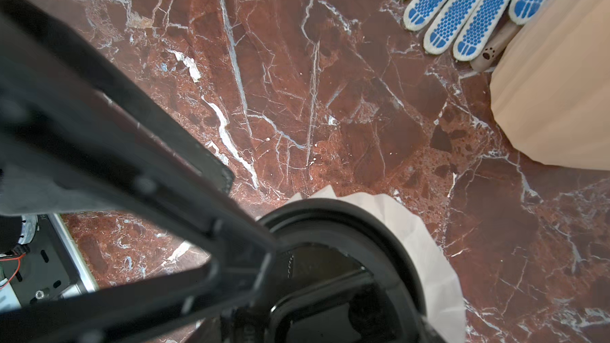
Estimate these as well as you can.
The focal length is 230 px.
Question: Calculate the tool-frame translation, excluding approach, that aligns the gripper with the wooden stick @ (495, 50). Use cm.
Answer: 20.3 centimetres to the right, then 9.9 centimetres up

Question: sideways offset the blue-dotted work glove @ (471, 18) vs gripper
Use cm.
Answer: 18.0 centimetres to the right

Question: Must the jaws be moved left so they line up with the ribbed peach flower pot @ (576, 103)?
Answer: No

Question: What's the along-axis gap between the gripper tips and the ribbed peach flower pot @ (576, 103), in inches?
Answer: Approximately 4.4 inches

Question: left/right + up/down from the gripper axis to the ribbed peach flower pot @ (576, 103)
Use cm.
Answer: 19.0 centimetres to the right, then 6.3 centimetres up

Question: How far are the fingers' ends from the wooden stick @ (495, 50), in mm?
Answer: Approximately 324 millimetres

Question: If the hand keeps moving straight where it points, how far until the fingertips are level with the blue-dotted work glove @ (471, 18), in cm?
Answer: Approximately 25.4 centimetres

